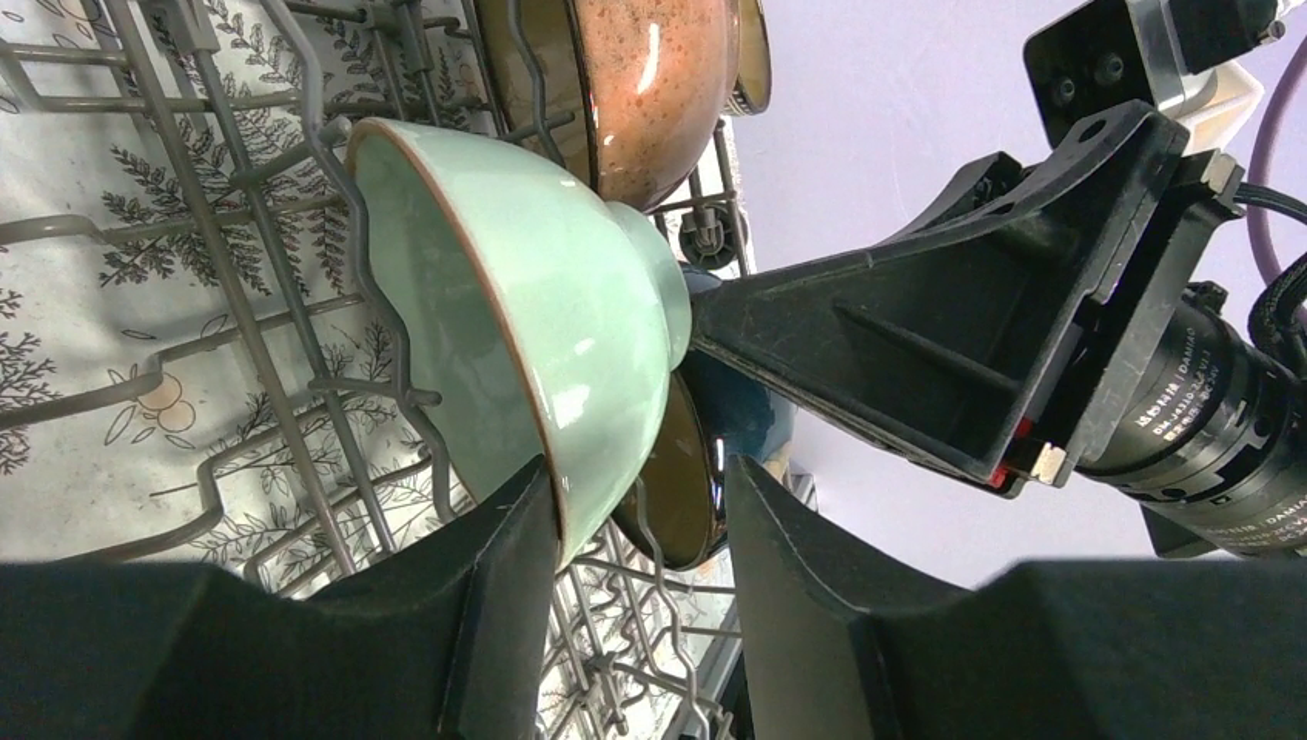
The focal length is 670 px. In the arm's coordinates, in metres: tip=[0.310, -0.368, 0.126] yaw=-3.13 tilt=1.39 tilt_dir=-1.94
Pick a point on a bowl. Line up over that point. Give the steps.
Bowl: at (524, 273)
Going straight down, the gripper lands at: (634, 461)
Gap right in the picture ≈ -0.042 m
Gap up in the picture ≈ 0.029 m
Picture right, in the arm's axes = (cos(yaw), sin(yaw)) = (cos(-3.13), sin(-3.13)) = (-1.000, -0.012)
Picture up, in the arm's axes = (-sin(yaw), cos(yaw)) = (0.012, -1.000)
Move = gap right · picture right + gap up · picture up = -0.042 · (-1.000, -0.012) + 0.029 · (0.012, -1.000) = (0.042, -0.028) m
Target = tip + move = (0.310, -0.368) + (0.042, -0.028) = (0.352, -0.396) m
Length of the move = √(0.042² + (-0.028)²) = 0.050 m
Already lined up (within 0.02 m)? 0.050 ≥ 0.02, so no
